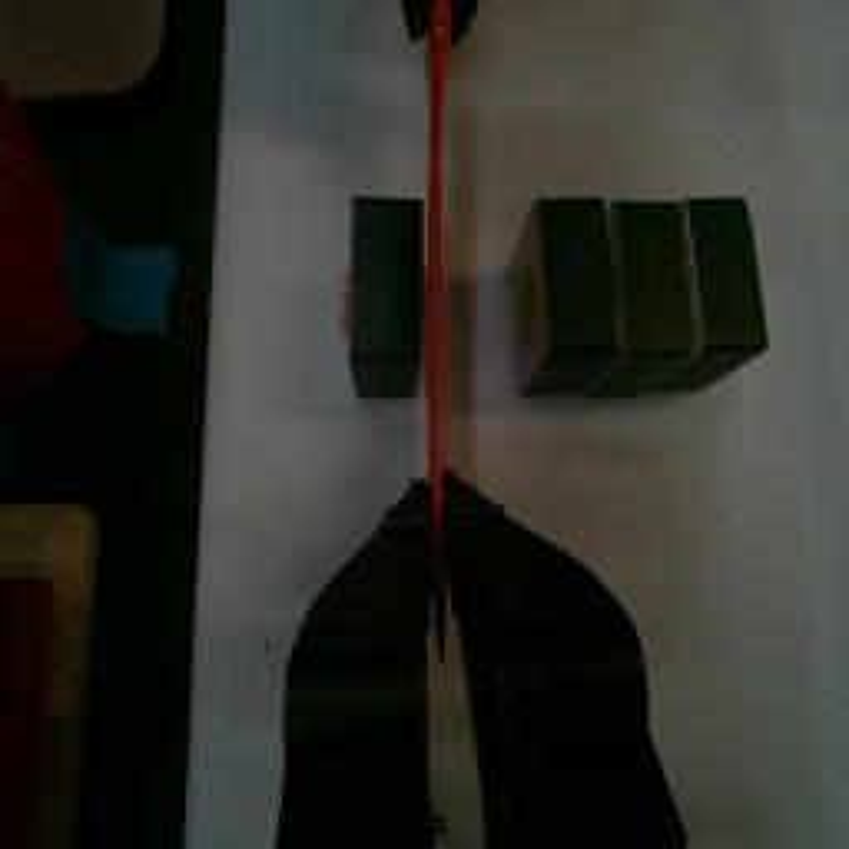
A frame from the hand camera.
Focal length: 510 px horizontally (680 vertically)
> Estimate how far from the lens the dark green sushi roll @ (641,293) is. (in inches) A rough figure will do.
5 in.
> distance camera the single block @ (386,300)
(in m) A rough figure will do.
0.12 m.
